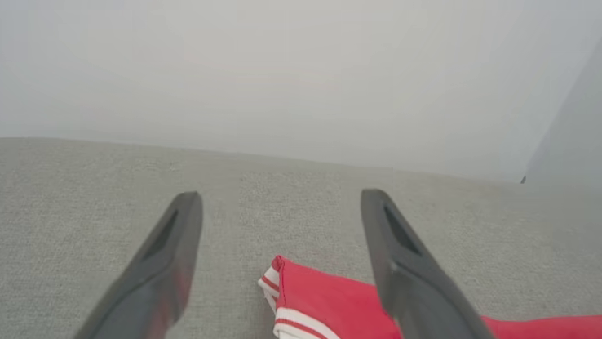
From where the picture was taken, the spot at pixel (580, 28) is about 68 cm away.
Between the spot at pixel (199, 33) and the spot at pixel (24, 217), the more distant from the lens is the spot at pixel (199, 33).
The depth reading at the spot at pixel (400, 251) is 9 cm.
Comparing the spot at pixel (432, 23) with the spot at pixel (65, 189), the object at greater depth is the spot at pixel (432, 23).
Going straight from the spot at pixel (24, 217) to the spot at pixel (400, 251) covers 37 cm.
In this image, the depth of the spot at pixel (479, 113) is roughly 75 cm.
